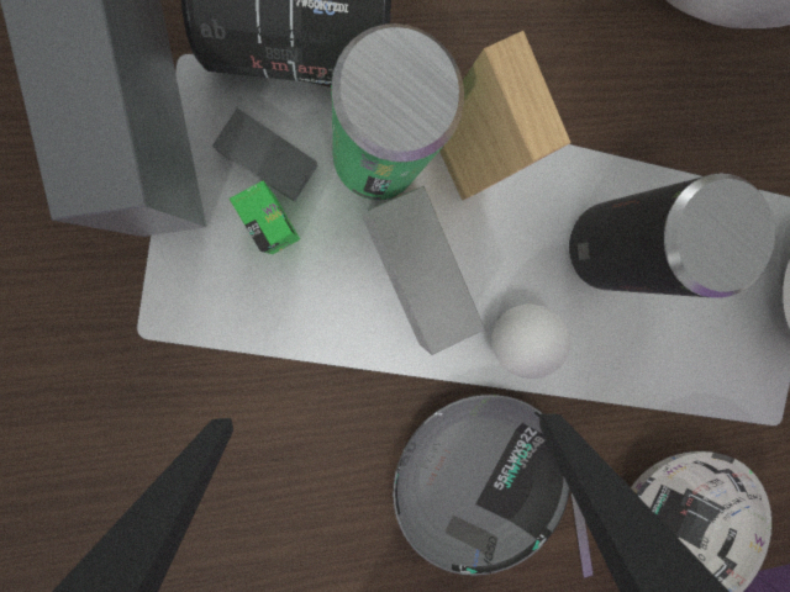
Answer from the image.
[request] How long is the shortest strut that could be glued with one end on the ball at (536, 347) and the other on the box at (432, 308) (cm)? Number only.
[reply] 1.5
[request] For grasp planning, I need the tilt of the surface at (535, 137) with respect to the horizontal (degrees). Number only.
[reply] 0
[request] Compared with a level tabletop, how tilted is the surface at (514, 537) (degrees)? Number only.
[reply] 29
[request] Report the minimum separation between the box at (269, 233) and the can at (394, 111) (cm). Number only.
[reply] 4.8
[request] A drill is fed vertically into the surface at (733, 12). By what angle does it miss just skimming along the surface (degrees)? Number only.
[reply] 13
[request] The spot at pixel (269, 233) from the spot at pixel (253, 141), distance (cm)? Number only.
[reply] 8.1
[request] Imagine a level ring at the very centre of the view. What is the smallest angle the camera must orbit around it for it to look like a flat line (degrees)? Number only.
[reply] 81
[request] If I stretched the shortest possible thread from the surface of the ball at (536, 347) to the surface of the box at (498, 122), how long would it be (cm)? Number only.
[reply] 9.0
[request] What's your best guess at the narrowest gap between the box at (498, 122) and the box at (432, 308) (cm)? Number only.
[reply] 3.6
